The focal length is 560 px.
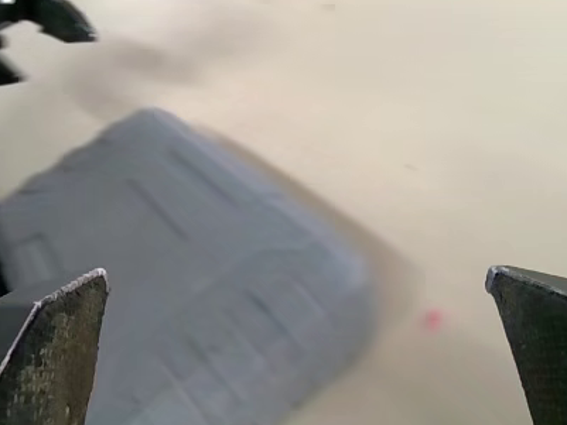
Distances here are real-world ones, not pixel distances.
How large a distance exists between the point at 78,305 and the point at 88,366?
10mm

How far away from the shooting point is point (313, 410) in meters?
0.206

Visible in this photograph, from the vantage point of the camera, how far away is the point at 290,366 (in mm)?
209

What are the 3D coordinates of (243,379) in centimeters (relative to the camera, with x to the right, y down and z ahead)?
(-1.5, 6.3, 20.6)

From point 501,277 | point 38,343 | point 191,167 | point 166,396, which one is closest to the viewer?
point 38,343

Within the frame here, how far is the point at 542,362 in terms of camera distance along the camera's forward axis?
85 millimetres

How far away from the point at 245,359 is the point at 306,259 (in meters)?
0.048

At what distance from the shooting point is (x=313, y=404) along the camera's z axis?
20.7 centimetres

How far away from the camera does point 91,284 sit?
0.296 ft

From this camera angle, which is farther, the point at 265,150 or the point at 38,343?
the point at 265,150

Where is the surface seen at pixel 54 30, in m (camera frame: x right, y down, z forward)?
(-0.172, -0.137, 0.414)

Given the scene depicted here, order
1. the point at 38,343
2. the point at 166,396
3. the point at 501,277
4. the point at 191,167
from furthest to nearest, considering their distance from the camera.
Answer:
1. the point at 191,167
2. the point at 166,396
3. the point at 501,277
4. the point at 38,343

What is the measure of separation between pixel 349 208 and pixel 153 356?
11.6cm

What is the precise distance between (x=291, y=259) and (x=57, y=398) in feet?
0.539

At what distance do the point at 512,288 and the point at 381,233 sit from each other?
157 mm

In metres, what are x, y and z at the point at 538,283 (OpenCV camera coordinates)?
(0.039, 0.011, 0.088)

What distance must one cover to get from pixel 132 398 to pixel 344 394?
82mm

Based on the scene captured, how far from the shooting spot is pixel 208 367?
21.0 cm

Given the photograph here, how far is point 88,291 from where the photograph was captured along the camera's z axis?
3.46 inches

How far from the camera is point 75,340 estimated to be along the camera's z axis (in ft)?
0.262

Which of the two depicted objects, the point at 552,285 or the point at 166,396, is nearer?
the point at 552,285

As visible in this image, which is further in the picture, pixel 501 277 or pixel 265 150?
pixel 265 150

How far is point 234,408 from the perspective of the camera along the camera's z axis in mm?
203
